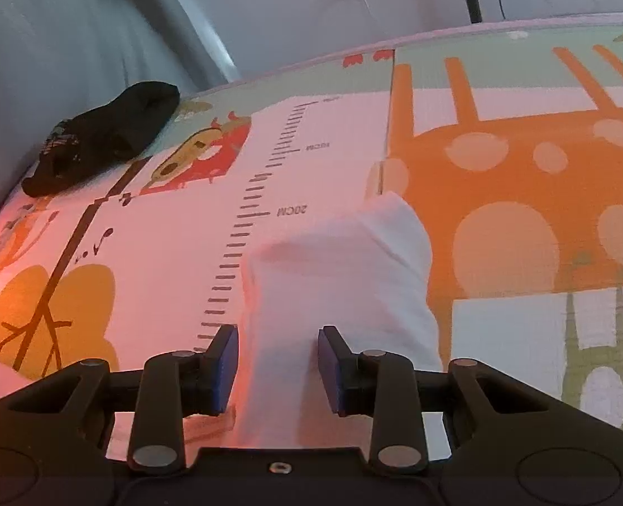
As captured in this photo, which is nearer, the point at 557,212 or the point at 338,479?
the point at 338,479

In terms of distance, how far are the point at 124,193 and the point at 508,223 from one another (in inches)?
18.18

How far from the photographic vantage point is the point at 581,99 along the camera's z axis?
0.338 m

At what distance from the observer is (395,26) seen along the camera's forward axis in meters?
1.365

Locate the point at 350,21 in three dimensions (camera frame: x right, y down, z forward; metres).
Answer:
(0.158, -0.858, 1.377)

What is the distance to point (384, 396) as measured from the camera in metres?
0.077

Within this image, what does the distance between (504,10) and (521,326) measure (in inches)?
52.30

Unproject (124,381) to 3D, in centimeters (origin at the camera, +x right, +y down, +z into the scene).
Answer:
(-4.1, 2.9, 8.4)

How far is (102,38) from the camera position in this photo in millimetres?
1068

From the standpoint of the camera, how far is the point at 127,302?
365 millimetres

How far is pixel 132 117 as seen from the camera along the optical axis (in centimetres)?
60.0

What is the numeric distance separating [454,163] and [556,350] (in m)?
0.177

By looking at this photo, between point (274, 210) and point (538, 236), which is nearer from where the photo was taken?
point (538, 236)

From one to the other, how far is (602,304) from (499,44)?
16.01 inches

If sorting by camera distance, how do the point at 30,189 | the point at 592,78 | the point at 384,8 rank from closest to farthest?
the point at 592,78 < the point at 30,189 < the point at 384,8

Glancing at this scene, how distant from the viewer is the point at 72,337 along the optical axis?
0.362m

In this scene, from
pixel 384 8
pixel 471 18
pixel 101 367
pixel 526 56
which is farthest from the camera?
pixel 384 8

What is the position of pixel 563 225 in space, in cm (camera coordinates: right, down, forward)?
(18.0, -1.7, 25.7)

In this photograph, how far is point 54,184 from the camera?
59.4 cm

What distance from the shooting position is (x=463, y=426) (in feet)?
0.233

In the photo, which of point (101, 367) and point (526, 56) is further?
point (526, 56)

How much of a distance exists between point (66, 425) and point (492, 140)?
0.366 meters
